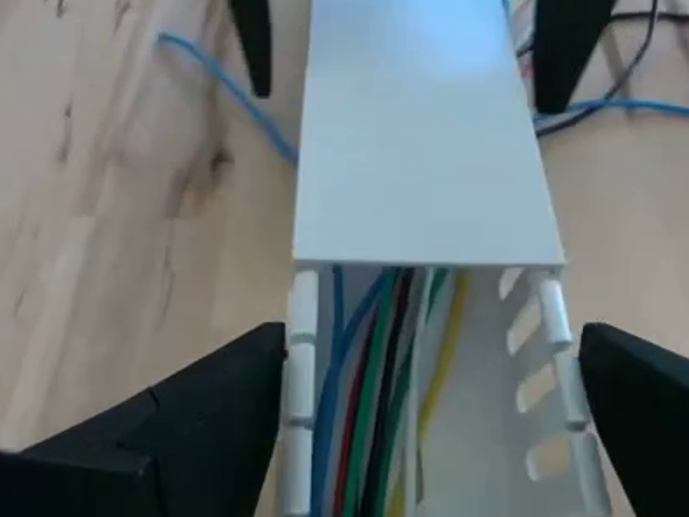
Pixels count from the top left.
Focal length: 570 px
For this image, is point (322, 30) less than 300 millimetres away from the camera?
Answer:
Yes.
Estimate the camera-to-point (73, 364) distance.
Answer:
Around 142 millimetres.
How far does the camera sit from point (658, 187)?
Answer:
Around 176 millimetres.
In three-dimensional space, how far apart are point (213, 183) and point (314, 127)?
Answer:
Around 62 millimetres.
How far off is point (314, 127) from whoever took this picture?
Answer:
Around 119 millimetres.
